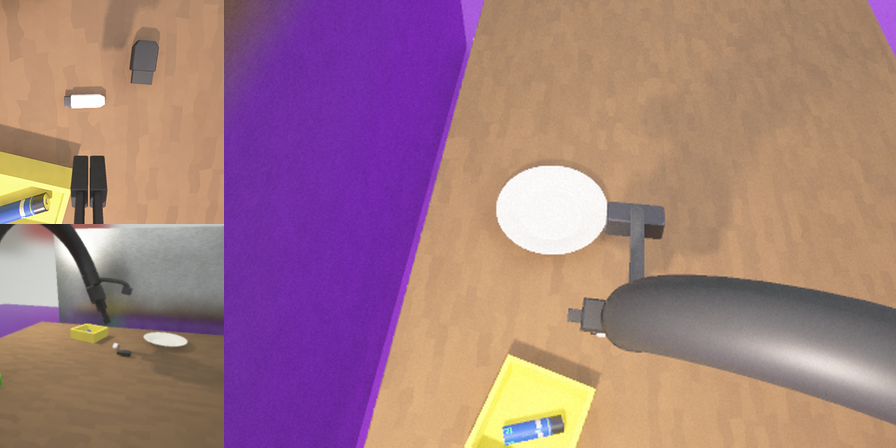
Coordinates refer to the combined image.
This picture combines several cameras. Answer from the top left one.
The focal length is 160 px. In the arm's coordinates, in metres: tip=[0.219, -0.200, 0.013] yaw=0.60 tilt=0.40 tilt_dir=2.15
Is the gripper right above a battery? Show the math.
Battery: at (20, 209)
Where the gripper would land: (88, 124)
Gap right in the image ~ -0.082 m
Gap up in the image ~ -0.101 m
Image right, in the arm's axes = (cos(yaw), sin(yaw)) = (cos(0.60), sin(0.60)) = (0.825, 0.565)
Image up, in the arm's axes = (-sin(yaw), cos(yaw)) = (-0.565, 0.825)
Move = gap right * image right + gap up * image up = -0.082 * (0.825, 0.565) + (-0.101) * (-0.565, 0.825) = (-0.011, -0.130) m
Target = tip + move = (0.219, -0.200) + (-0.011, -0.130) = (0.208, -0.330) m
Distance to move = sqrt((-0.011)**2 + (-0.130)**2) = 0.130 m
Lined up (within 0.02 m)? 0.130 >= 0.02, so no
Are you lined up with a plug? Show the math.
Plug: at (84, 101)
Where the gripper would land: (88, 124)
Gap right in the image ~ -0.006 m
Gap up in the image ~ 0.031 m
Image right, in the arm's axes = (cos(yaw), sin(yaw)) = (cos(0.60), sin(0.60)) = (0.825, 0.565)
Image up, in the arm's axes = (-sin(yaw), cos(yaw)) = (-0.565, 0.825)
Move = gap right * image right + gap up * image up = -0.006 * (0.825, 0.565) + 0.031 * (-0.565, 0.825) = (-0.022, 0.022) m
Target = tip + move = (0.219, -0.200) + (-0.022, 0.022) = (0.197, -0.178) m
Distance to move = sqrt((-0.022)**2 + 0.022**2) = 0.031 m
Lined up (within 0.02 m)? 0.031 >= 0.02, so no
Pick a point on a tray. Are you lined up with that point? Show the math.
Tray: at (6, 192)
Where the gripper would land: (88, 124)
Gap right in the image ~ -0.108 m
Gap up in the image ~ -0.093 m
Image right, in the arm's axes = (cos(yaw), sin(yaw)) = (cos(0.60), sin(0.60)) = (0.825, 0.565)
Image up, in the arm's axes = (-sin(yaw), cos(yaw)) = (-0.565, 0.825)
Move = gap right * image right + gap up * image up = -0.108 * (0.825, 0.565) + (-0.093) * (-0.565, 0.825) = (-0.037, -0.138) m
Target = tip + move = (0.219, -0.200) + (-0.037, -0.138) = (0.182, -0.338) m
Distance to move = sqrt((-0.037)**2 + (-0.138)**2) = 0.143 m
Lined up (within 0.02 m)? 0.143 >= 0.02, so no
